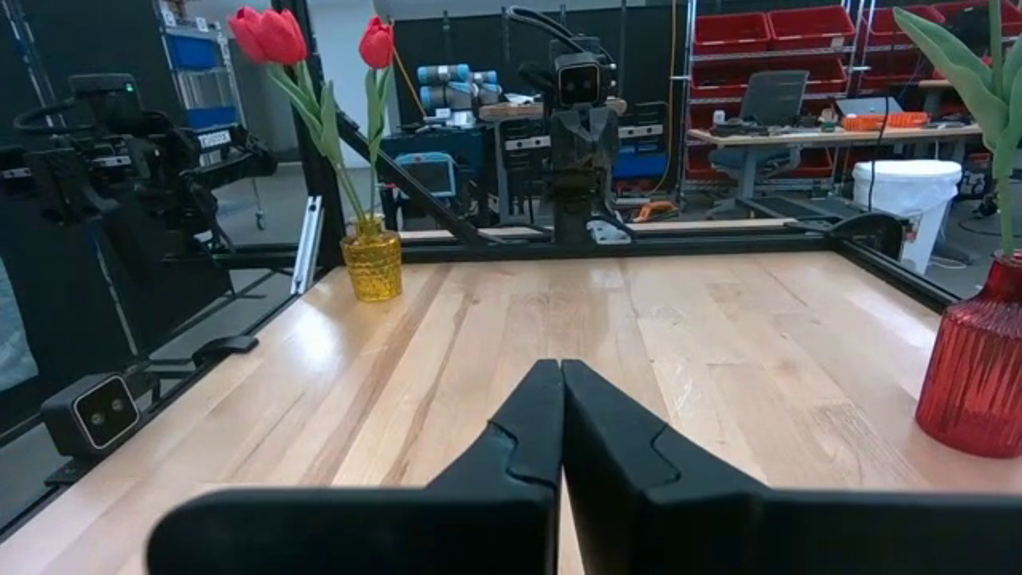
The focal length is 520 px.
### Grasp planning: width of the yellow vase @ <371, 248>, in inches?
Approx. 2.6 in.

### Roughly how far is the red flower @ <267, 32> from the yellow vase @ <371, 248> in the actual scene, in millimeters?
Approx. 253 mm.

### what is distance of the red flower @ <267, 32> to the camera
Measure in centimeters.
Approx. 45.5 cm.

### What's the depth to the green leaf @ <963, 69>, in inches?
Approx. 11.7 in.

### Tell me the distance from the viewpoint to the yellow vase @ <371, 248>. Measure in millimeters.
Approx. 629 mm.

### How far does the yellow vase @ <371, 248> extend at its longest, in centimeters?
Approx. 9.9 cm.

